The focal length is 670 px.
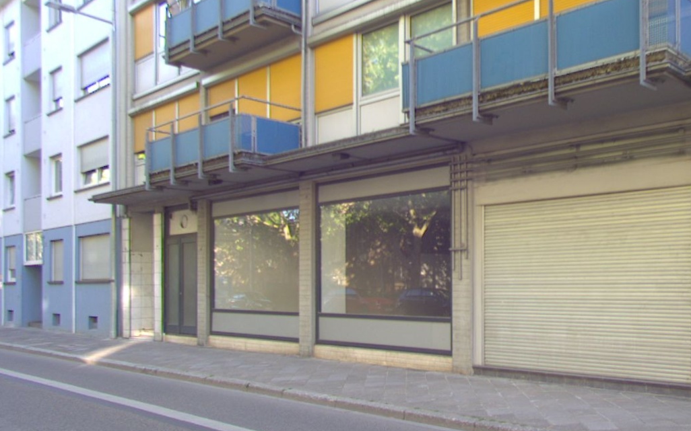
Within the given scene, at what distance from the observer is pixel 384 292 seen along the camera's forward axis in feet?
65.3

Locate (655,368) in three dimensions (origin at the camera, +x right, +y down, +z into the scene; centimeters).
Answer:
(389, 185, 789)

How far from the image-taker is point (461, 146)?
10.4m

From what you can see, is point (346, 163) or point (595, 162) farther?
point (346, 163)

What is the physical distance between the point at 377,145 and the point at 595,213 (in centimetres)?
367

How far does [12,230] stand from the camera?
27.2 m

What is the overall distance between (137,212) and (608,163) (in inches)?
548

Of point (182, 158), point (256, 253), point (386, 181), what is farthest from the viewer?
point (256, 253)

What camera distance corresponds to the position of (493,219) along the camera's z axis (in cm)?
1008

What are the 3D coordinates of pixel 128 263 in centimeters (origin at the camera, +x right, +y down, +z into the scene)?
(-586, 133, 1941)

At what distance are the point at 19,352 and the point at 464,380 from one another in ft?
44.5

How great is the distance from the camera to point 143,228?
1970cm

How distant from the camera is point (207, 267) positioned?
1633 cm

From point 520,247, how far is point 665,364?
2.66 meters

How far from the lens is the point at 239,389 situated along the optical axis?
1062 cm

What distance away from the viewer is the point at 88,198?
21.7 m

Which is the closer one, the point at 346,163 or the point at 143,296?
the point at 346,163

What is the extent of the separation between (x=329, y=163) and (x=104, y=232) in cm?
1075

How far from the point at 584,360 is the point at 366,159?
17.0ft

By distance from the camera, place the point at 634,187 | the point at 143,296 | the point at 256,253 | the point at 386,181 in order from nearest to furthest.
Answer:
the point at 634,187 → the point at 386,181 → the point at 256,253 → the point at 143,296

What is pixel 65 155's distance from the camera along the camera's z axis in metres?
23.3

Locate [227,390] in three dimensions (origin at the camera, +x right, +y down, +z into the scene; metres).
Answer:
(-1.84, 2.70, 10.79)
